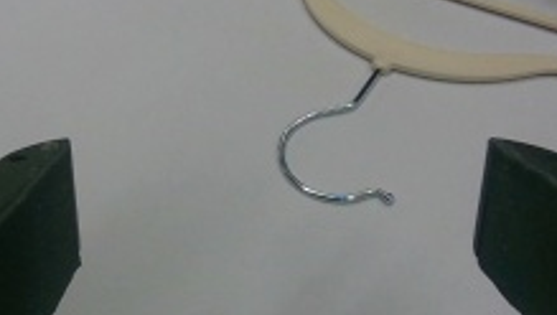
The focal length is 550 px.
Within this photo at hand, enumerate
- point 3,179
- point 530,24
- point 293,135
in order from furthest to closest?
point 530,24, point 293,135, point 3,179

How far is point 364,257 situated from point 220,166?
6.8 cm

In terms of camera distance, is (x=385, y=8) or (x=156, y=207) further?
(x=385, y=8)

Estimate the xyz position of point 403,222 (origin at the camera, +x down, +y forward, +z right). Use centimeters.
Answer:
(2.4, 21.0, 4.6)

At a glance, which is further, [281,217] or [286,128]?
[286,128]

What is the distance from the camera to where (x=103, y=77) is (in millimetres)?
258

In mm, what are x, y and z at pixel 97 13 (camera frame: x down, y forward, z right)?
(-78, 290, -98)

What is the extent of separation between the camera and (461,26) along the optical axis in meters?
0.284

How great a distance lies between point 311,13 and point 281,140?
3.51 inches

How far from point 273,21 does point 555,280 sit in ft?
0.742

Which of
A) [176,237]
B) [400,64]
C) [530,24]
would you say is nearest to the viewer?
[176,237]

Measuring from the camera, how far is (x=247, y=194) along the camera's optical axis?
217mm

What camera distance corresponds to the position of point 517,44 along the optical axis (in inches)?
10.84

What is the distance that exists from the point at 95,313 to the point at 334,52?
16.2cm

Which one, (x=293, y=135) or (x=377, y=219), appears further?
(x=293, y=135)

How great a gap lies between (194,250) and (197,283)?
1.3 centimetres

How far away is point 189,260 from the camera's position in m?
0.198

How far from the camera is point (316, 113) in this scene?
0.805ft

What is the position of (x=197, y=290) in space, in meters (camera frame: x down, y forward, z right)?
(0.046, 0.191, -0.028)

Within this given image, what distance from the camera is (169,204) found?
0.213 m

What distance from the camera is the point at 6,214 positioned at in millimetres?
71

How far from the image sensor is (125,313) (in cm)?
18.5

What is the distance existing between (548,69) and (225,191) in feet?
0.521
